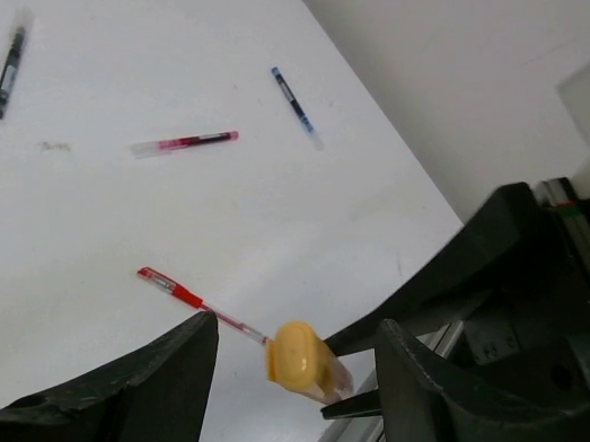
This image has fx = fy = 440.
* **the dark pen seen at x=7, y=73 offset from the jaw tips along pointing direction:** 318 millimetres
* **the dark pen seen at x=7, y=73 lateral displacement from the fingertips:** 279 millimetres to the left
